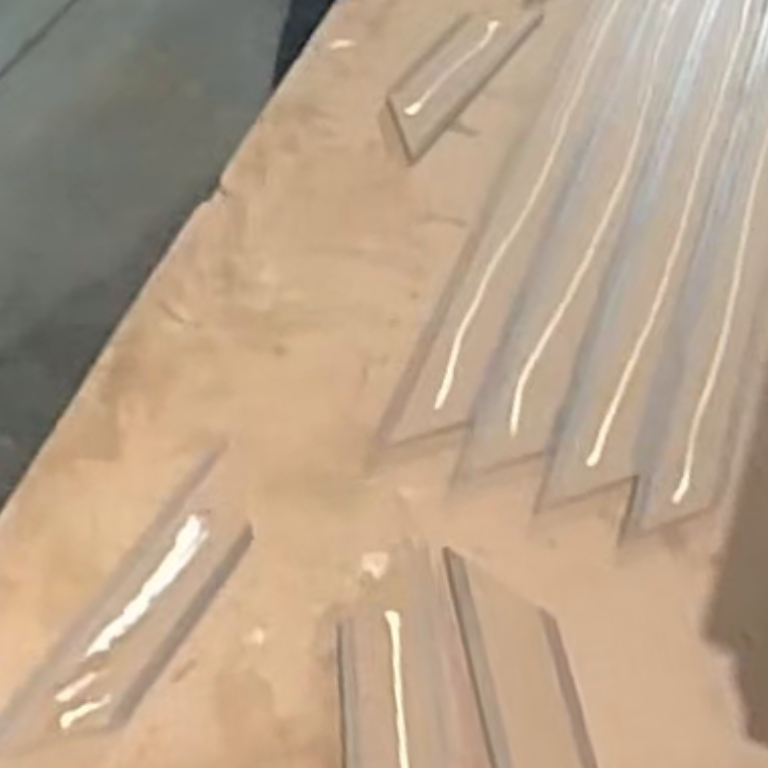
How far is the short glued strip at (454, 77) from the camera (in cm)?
89.9
